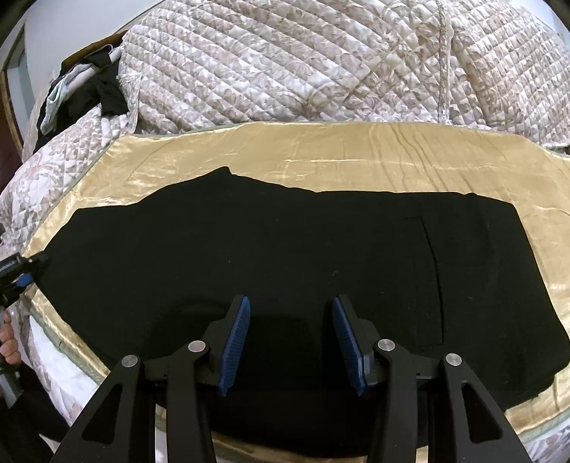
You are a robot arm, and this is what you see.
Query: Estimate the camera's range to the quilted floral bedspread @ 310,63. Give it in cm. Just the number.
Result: 38
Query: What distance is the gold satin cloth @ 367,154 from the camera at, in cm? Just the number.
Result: 28
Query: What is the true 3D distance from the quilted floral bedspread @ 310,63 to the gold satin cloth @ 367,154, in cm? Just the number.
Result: 26
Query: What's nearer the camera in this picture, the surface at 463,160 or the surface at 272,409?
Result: surface at 272,409
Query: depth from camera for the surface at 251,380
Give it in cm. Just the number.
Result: 10
